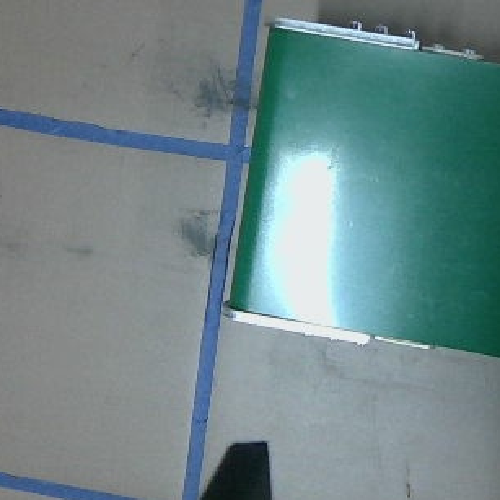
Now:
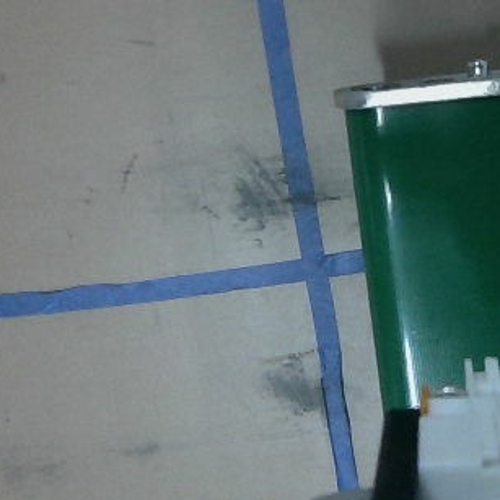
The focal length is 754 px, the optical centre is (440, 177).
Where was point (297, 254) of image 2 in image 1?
[226, 141]
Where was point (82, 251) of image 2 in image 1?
[88, 98]
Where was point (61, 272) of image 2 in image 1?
[69, 109]
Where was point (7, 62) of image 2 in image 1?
out of view
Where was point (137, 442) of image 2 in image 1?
[79, 243]
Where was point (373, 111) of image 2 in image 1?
[282, 31]
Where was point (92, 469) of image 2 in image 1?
[42, 255]
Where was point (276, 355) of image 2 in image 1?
[190, 208]
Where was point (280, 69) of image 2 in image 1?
[251, 14]
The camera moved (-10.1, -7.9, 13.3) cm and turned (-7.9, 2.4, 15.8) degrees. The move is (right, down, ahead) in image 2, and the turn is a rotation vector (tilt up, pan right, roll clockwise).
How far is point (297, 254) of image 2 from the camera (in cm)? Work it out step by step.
Match in image 1: (226, 141)
Lens distortion: small
Corrected for the turn = (226, 141) rotated by (7.9, -2.4, -15.8) degrees = (173, 102)
Parallax in y = 102 - 254 = -152 px
Pixels from centre = 102 - 177 = -75 px
Depth = (focal length · move down - pixels from centre · move ahead) / parallax = (754 · (-7.9) - (-75) · 13.3) / (-152) = (-5956.6 - (-997.5)) / (-152) = -4959.1 / (-152) = 32.6 cm
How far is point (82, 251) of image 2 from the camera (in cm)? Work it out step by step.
Match in image 1: (88, 98)
Lens distortion: small
Corrected for the turn = (88, 98) rotated by (7.9, -2.4, -15.8) degrees = (20, 97)
Parallax in y = 97 - 251 = -154 px
Pixels from centre = 97 - 177 = -80 px
Depth = (focal length · move down - pixels from centre · move ahead) / parallax = (754 · (-7.9) - (-80) · 13.3) / (-154) = (-5956.6 - (-1064)) / (-154) = -4892.6 / (-154) = 31.8 cm
